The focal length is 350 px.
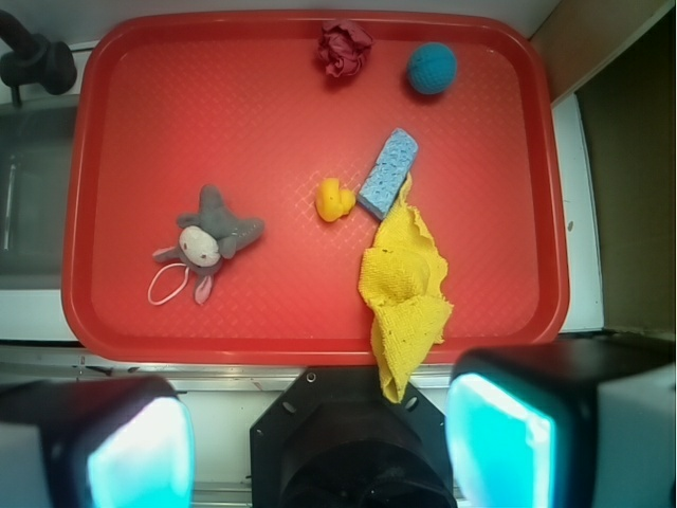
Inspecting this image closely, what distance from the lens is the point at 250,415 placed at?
0.274m

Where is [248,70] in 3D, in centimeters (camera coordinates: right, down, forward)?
(-6.5, -16.6, 30.0)

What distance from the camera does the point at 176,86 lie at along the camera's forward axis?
0.973 ft

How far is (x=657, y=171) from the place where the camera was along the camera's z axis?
0.236 metres

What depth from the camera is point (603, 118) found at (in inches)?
11.21

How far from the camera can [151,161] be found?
289mm

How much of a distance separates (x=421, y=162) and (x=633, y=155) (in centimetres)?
17.1

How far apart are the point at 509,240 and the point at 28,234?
1.364 feet

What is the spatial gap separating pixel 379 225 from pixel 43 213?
287 mm

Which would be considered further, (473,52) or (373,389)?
(473,52)

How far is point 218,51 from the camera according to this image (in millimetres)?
301

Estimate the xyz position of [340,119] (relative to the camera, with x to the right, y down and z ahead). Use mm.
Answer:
(16, -121, 299)

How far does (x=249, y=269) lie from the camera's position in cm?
28.3

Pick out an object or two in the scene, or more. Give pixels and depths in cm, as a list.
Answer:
- blue ball [432, 68]: 26.9 cm
- blue sponge [387, 173]: 27.2 cm
- yellow duck [333, 200]: 26.3 cm
- yellow cloth [405, 291]: 25.5 cm
- grey plush mouse [206, 242]: 24.9 cm
- red tray [105, 319]: 27.7 cm

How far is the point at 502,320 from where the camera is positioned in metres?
0.291

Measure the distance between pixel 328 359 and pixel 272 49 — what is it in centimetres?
27.1
